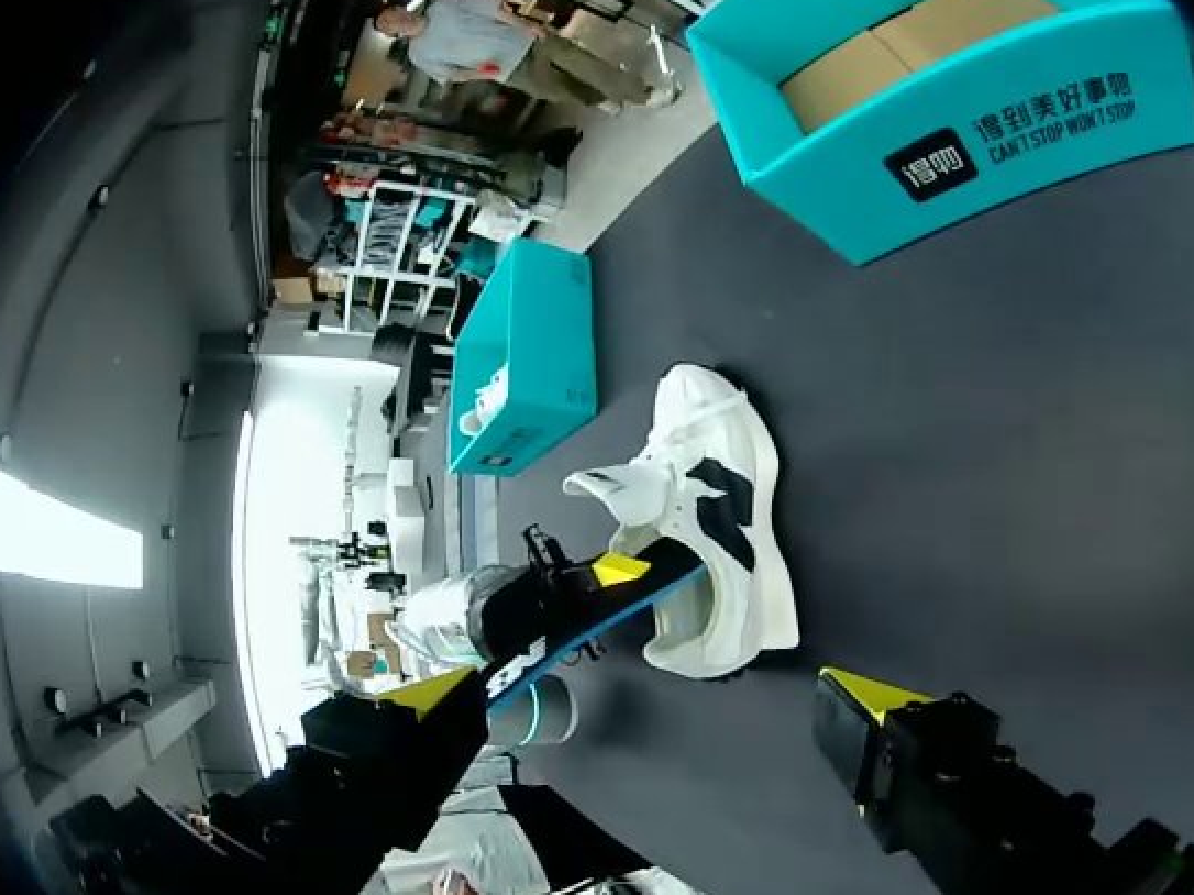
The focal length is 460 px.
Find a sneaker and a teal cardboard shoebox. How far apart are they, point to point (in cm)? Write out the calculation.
Sneaker: at (698, 489), depth ≈ 36.5 cm
Teal cardboard shoebox: at (526, 335), depth ≈ 59.9 cm
Offset across the image ≈ 31.1 cm
Depth offset = 59.9 − 36.5 = 23.4 cm
Straight-line distance = √(offset across the image² + depth offset²) = √(31.1² + 23.4²) = 38.9 cm
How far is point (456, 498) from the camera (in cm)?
144.3
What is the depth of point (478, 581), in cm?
44.7
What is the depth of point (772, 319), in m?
0.397
